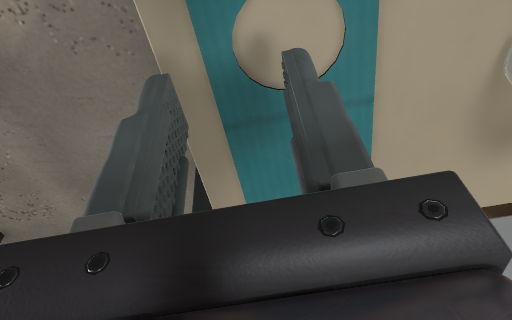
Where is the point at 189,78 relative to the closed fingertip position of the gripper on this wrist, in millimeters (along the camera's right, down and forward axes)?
(-31, -21, 69)

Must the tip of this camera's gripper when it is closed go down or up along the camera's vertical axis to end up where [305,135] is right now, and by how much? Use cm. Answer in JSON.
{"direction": "down", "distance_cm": 2.2}

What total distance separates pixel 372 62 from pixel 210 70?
101 millimetres

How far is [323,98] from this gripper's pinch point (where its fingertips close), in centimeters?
5.3

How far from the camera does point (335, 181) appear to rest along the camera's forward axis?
0.081 meters

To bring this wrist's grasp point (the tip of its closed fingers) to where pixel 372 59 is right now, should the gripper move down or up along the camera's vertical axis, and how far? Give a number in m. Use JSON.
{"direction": "up", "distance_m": 0.033}

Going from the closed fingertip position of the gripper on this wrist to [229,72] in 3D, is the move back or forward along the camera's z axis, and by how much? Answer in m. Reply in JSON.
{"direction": "forward", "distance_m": 0.066}

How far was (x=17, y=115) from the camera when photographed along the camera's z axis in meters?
1.133

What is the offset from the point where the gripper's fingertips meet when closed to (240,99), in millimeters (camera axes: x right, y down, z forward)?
(0, -10, 79)

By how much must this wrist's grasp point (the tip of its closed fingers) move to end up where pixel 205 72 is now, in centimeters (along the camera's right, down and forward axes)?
(-2.1, -2.5, 6.7)

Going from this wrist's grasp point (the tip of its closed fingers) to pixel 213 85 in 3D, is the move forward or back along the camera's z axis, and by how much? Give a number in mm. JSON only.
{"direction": "forward", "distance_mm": 71}

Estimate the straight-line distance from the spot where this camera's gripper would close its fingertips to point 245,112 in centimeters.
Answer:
8.6

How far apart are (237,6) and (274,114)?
75mm

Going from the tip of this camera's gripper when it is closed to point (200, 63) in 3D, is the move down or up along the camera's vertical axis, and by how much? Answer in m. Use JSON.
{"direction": "up", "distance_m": 0.029}

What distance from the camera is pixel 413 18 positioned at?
0.673ft

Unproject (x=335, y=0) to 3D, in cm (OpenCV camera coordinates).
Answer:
(4.4, -8.8, 19.5)

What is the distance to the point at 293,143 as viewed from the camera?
0.132 metres

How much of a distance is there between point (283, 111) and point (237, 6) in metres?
0.075

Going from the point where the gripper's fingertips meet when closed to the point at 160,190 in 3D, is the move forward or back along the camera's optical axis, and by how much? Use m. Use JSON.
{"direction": "back", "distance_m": 0.043}

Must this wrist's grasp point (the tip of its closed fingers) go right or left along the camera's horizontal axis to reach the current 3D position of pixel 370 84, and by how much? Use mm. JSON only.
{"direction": "right", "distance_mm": 85}
